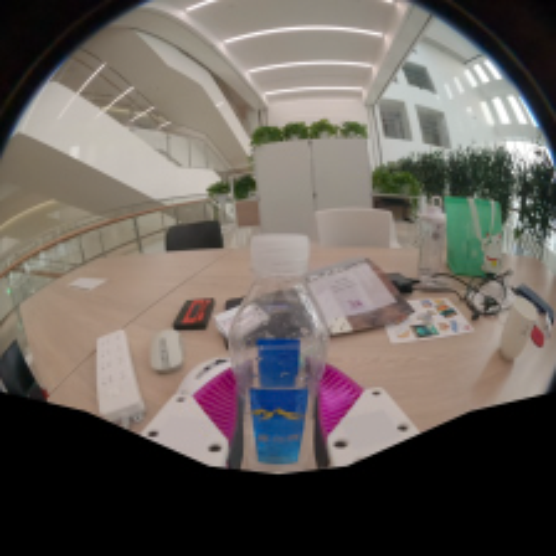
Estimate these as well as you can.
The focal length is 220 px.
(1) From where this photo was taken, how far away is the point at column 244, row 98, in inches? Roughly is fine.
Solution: 222 in
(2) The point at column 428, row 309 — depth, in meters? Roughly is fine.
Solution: 0.40 m
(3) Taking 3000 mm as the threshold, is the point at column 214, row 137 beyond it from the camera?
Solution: yes
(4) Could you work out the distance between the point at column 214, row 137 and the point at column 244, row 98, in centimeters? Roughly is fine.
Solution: 241 cm
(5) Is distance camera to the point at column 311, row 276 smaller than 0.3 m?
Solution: no
